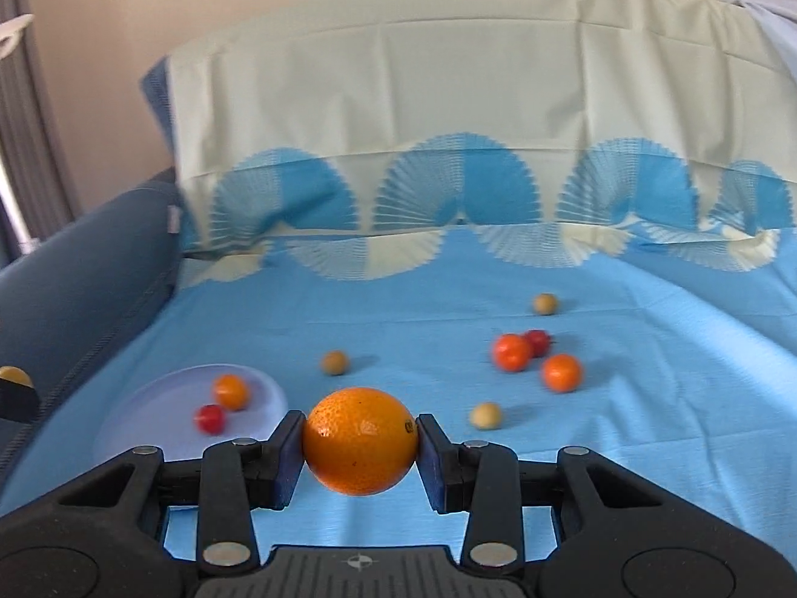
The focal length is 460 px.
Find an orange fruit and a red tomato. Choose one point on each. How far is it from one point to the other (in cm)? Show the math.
Orange fruit: pixel (361, 434), depth ≈ 11.8 cm
Red tomato: pixel (512, 354), depth ≈ 42.2 cm
Gap across the image ≈ 14.5 cm
Depth gap = 42.2 - 11.8 = 30.4 cm
Straight-line distance = √(gap across the image² + depth gap²) = √(14.5² + 30.4²) = 33.7 cm
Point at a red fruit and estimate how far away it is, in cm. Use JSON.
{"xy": [209, 420], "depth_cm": 40.5}
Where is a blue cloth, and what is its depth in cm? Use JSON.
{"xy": [717, 385], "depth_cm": 34.6}
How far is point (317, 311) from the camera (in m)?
0.586
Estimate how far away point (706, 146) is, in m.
0.544
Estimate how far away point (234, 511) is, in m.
0.069
